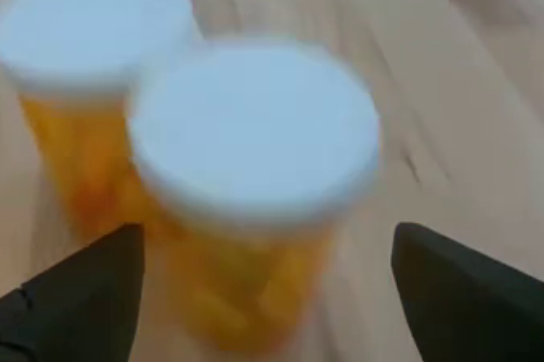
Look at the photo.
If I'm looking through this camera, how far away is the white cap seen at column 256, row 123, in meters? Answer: 0.094 meters
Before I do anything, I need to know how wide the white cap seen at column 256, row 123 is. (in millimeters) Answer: 43 millimeters
